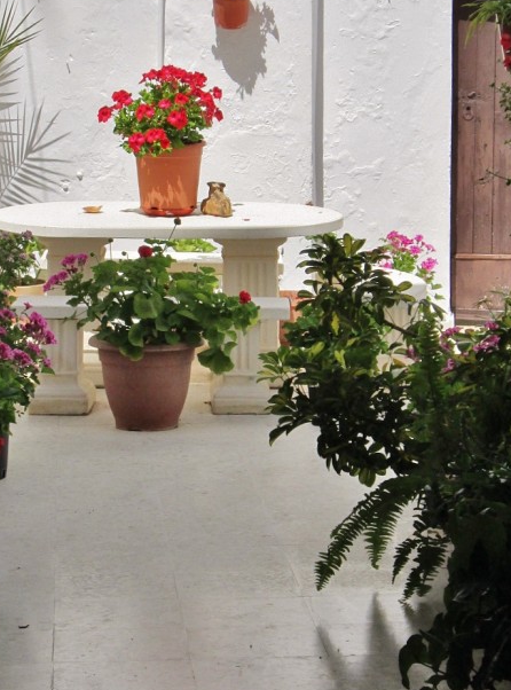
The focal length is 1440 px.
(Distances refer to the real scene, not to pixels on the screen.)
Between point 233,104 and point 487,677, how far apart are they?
675cm

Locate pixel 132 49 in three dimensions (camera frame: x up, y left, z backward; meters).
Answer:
(1.90, 0.80, -9.26)

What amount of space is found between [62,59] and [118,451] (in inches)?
136

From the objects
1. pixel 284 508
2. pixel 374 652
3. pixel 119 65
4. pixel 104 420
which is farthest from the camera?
pixel 119 65

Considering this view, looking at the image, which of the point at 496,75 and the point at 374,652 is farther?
the point at 496,75

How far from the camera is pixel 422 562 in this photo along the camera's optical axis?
12.2 ft

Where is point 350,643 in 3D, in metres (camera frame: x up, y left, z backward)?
(-0.90, -0.28, -4.32)

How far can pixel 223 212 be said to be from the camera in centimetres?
785

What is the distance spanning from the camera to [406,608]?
4.61m

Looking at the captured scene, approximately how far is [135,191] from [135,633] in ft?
17.5

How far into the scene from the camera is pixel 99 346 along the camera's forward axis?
7.16 m

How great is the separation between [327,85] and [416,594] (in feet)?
17.4

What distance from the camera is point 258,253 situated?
304 inches

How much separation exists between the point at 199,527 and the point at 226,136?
4.29 meters

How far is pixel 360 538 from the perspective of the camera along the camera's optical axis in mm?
5382

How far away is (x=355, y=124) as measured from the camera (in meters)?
9.33

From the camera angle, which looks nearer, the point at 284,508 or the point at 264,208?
the point at 284,508

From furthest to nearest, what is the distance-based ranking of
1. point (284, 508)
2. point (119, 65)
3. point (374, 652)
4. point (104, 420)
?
point (119, 65) > point (104, 420) > point (284, 508) > point (374, 652)

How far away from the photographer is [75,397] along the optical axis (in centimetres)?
750

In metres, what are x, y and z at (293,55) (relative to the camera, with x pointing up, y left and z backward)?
(1.87, -0.25, -9.28)

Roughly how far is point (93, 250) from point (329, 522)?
271 cm

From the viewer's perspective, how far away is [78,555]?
5.17 meters

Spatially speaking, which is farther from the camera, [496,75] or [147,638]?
[496,75]
